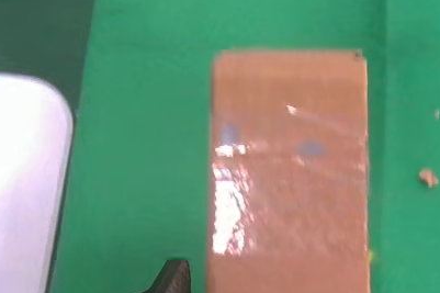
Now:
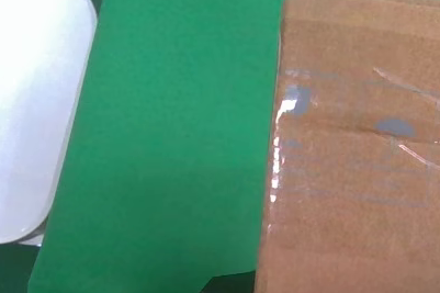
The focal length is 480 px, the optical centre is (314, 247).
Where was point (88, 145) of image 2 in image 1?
[77, 227]
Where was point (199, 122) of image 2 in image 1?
[179, 191]
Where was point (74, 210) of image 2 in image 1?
[69, 289]
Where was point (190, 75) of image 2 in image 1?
[165, 150]
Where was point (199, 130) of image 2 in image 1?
[179, 198]
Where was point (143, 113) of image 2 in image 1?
[126, 190]
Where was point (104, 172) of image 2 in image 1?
[95, 250]
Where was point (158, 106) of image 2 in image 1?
[139, 182]
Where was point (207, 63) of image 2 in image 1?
[180, 137]
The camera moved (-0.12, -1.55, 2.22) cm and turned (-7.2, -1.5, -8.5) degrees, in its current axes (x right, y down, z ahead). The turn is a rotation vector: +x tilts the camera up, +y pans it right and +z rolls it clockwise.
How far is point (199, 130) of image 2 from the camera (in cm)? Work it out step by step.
Same point in image 1: (179, 198)
Lens distortion: small
Corrected for the turn = (179, 198) rotated by (7.2, 1.5, 8.5) degrees = (203, 118)
Disparity in y = 118 - 130 = -12 px
Pixels from centre = 118 - 247 = -129 px
Depth = (focal length · move down - pixels from centre · move ahead) / disparity = (480 · (-1.55) - (-129) · 2.22) / (-12) = (-744 - (-286.38)) / (-12) = -457.62 / (-12) = 38.1 cm
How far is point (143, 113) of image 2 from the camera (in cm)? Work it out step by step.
Same point in image 1: (126, 190)
Lens distortion: small
Corrected for the turn = (126, 190) rotated by (7.2, 1.5, 8.5) degrees = (151, 102)
Disparity in y = 102 - 113 = -11 px
Pixels from centre = 102 - 247 = -145 px
Depth = (focal length · move down - pixels from centre · move ahead) / disparity = (480 · (-1.55) - (-145) · 2.22) / (-11) = (-744 - (-321.9)) / (-11) = -422.1 / (-11) = 38.4 cm
